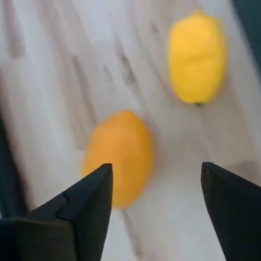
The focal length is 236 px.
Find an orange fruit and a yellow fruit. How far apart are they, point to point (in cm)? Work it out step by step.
Orange fruit: at (117, 157), depth ≈ 16.9 cm
Yellow fruit: at (195, 59), depth ≈ 16.5 cm
Gap across the image ≈ 8.9 cm
Depth gap = 16.9 - 16.5 = 0.4 cm
Distance = sqrt(gap across the image^2 + depth gap^2) = sqrt(8.9^2 + 0.4^2) = 8.9 cm
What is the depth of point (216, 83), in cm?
16.9
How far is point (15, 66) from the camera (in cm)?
24.8
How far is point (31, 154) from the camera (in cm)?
24.2
